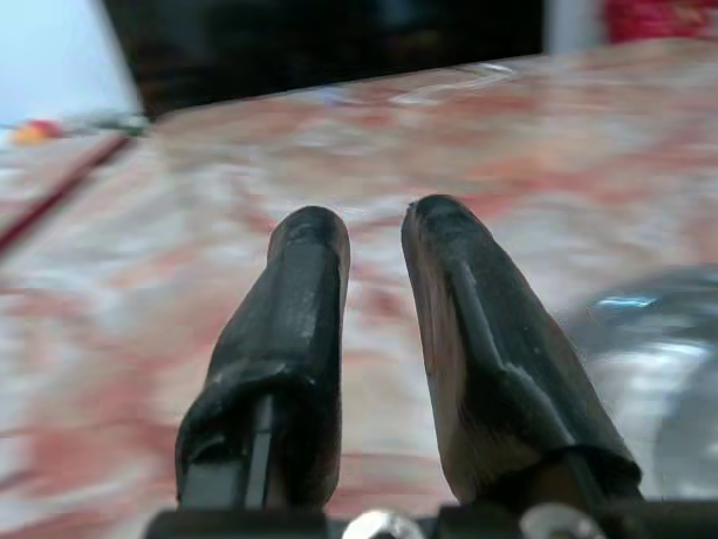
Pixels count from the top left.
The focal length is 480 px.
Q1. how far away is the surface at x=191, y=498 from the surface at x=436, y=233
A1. Around 0.055 m, point to point.

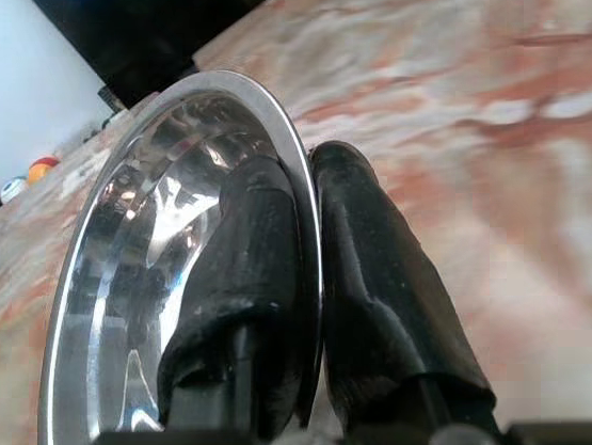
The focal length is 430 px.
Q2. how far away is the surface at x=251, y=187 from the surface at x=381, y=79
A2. Around 0.313 m, point to point.

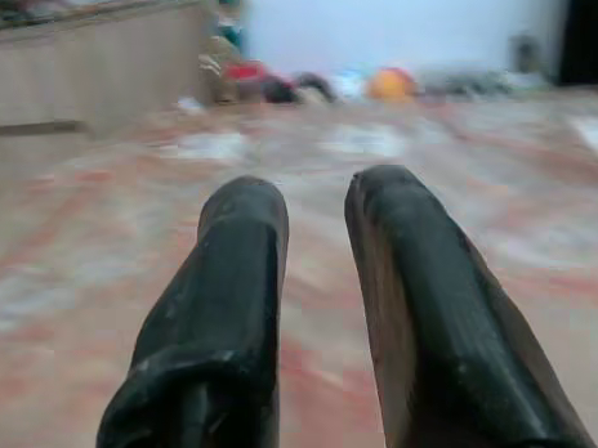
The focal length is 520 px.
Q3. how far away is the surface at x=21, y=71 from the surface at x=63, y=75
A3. Around 0.073 m, point to point.

